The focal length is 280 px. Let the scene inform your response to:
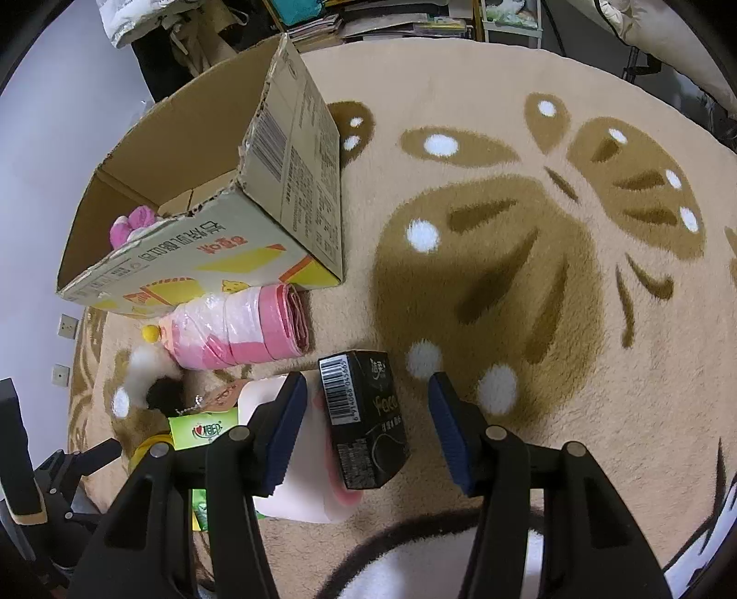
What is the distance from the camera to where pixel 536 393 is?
0.133 m

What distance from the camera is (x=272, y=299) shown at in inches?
6.15

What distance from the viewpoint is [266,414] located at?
3.30 inches

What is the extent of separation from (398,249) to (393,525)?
17.3 cm

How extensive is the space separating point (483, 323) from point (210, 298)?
173 mm

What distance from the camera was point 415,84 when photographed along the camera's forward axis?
226 millimetres

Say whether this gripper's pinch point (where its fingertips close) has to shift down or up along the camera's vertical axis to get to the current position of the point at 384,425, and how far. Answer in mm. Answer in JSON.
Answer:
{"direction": "down", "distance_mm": 19}

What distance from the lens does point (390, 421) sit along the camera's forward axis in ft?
0.433

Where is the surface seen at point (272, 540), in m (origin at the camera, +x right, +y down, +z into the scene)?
(-0.068, 0.168, 0.143)

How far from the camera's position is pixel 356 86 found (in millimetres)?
246

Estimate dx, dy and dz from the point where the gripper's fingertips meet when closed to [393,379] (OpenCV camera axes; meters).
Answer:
(0.014, 0.006, 0.029)

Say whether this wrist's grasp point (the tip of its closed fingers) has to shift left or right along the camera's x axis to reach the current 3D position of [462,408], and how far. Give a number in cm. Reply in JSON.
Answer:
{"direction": "right", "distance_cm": 3.0}

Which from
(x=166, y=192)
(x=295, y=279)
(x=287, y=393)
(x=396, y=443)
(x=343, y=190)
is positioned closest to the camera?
(x=287, y=393)

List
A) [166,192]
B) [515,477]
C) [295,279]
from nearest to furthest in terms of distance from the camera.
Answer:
[515,477] → [295,279] → [166,192]

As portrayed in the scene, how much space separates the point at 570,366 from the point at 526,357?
29 mm

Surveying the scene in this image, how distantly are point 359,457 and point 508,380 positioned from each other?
90 mm

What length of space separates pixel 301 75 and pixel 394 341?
177 mm

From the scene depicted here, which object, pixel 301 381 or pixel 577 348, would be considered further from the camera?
pixel 577 348

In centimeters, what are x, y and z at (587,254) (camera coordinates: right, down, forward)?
(14.1, -3.3, 14.0)

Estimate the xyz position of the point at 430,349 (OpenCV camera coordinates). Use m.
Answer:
(0.036, 0.024, 0.157)

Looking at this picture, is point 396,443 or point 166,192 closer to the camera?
point 396,443

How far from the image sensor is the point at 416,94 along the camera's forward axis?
218 millimetres

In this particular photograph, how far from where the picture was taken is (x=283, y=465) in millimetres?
73

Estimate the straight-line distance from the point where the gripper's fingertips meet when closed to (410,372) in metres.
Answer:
0.036

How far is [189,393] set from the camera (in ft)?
0.624

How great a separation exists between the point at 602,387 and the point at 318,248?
0.598 ft

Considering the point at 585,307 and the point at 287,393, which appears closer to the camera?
the point at 287,393
